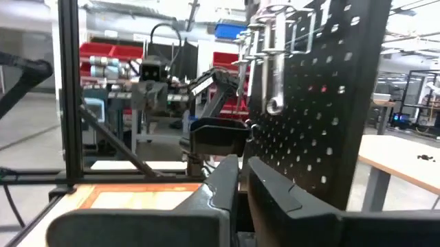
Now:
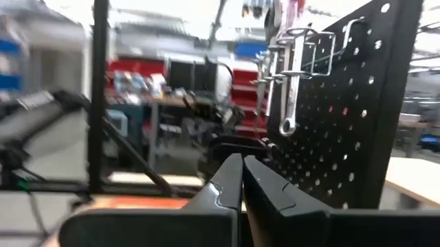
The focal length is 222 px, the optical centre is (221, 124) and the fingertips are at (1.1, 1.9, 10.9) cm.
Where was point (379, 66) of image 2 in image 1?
[356, 43]
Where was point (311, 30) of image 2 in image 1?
[291, 7]
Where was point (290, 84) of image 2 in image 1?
[273, 63]
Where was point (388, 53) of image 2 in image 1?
[364, 29]
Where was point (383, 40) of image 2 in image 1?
[359, 16]
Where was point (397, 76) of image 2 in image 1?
[372, 52]
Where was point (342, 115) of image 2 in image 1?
[320, 92]
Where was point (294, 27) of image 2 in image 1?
[274, 3]
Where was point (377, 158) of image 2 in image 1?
[353, 134]
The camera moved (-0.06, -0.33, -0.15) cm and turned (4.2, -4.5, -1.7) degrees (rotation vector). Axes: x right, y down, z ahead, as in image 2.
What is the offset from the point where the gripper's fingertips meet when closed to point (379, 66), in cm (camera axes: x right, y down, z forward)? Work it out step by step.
Same point in image 1: (356, 43)
Lens distortion: small
Corrected for the turn = (356, 43) rotated by (-4.2, 4.5, 1.7) degrees = (380, 62)
Parallax in y = 62 - 66 = -4 px, too small to triangulate
Depth by eye: about 15.8 cm
Right of the camera: about 11.4 cm
Down from the camera: about -4.1 cm
From the fingertips = (right, down, depth) - fingertips = (11.4, -4.1, 15.8) - (1.1, 1.9, 10.9) = (10.3, -6.0, 4.9) cm
Between the fingers? no
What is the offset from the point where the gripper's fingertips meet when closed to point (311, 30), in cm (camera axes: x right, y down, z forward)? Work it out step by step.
Same point in image 1: (291, 7)
Lens distortion: small
Corrected for the turn = (291, 7) rotated by (-4.2, 4.5, 1.7) degrees = (311, 26)
Parallax in y = 26 - 30 = -4 px, too small to triangulate
Depth by eye: about 22.0 cm
Right of the camera: about 9.1 cm
Down from the camera: about -9.4 cm
From the fingertips = (right, down, depth) - fingertips = (9.1, -9.4, 22.0) - (1.1, 1.9, 10.9) = (8.0, -11.3, 11.1) cm
Between the fingers? no
